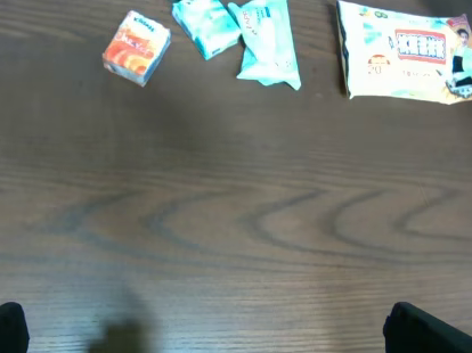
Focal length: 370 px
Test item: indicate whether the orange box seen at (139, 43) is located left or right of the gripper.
left
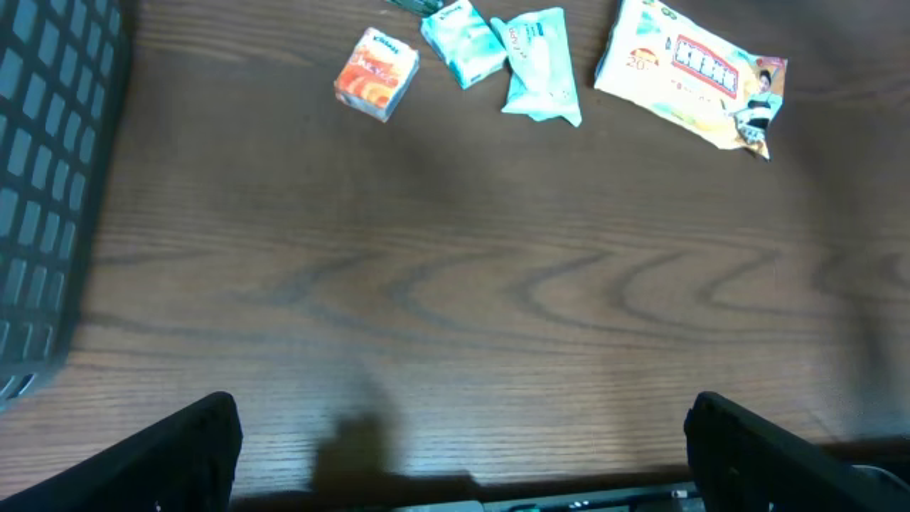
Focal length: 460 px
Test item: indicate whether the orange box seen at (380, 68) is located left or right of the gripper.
left
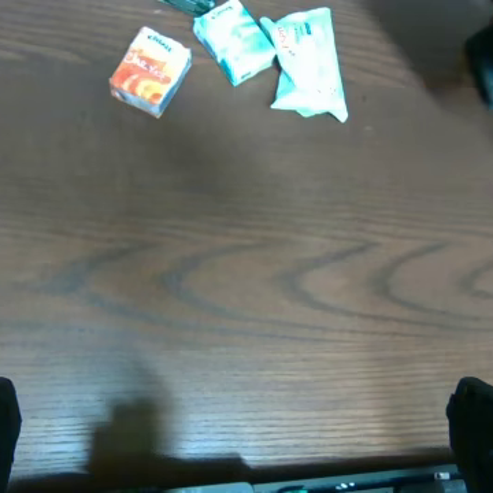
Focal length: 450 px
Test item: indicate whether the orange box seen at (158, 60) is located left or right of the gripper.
left
